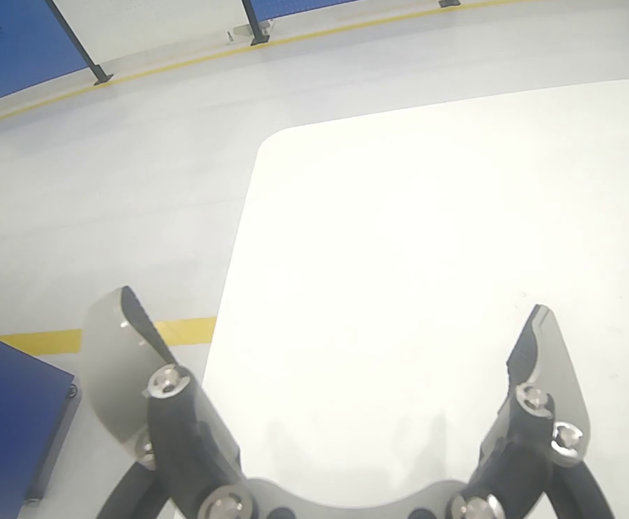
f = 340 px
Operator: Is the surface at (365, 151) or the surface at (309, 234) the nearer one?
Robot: the surface at (309, 234)
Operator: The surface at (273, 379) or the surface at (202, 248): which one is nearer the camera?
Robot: the surface at (273, 379)
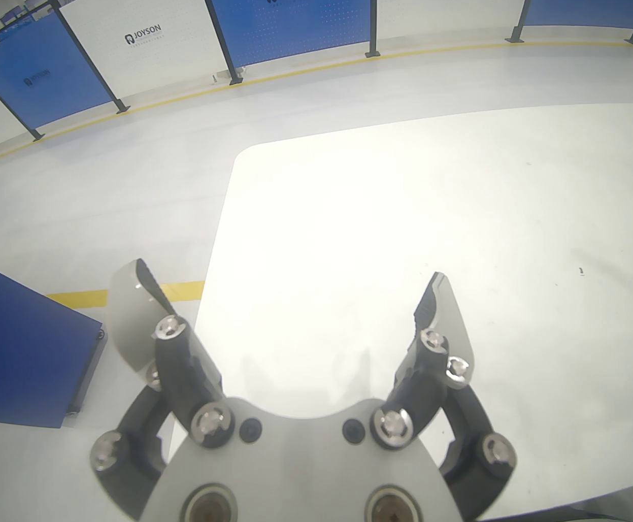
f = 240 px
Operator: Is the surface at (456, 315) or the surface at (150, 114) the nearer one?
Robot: the surface at (456, 315)
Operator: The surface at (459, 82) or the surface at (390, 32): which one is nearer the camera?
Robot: the surface at (459, 82)
